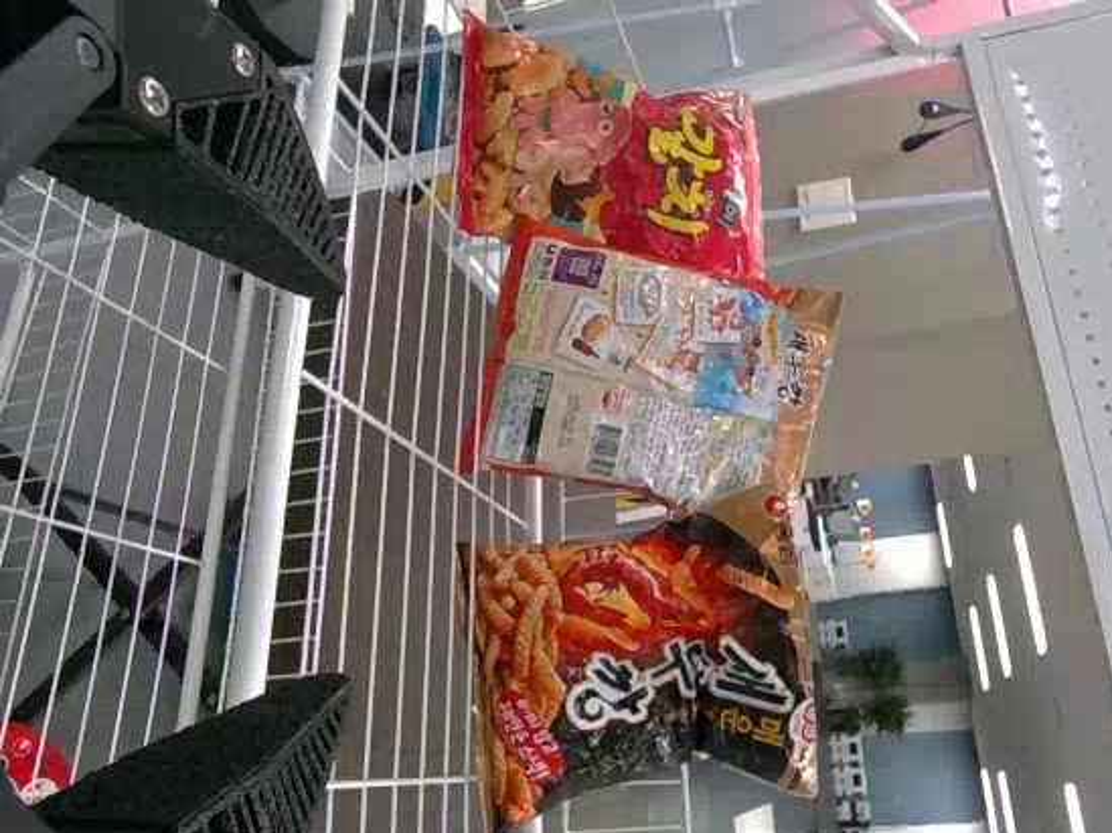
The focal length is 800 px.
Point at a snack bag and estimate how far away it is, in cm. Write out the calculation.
Pixel: (564, 142)
Opposite edges: (463, 122), (757, 170)
Apparent size = √((757 - 463)² + (170 - 122)²) = 298 px
Physical size ≈ 20.5 cm
Depth = focal length · physical size / apparent size = 800 · 20.5 / 298 = 55.0 cm
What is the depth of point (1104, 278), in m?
0.502
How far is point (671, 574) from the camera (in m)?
0.436
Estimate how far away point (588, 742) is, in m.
0.412
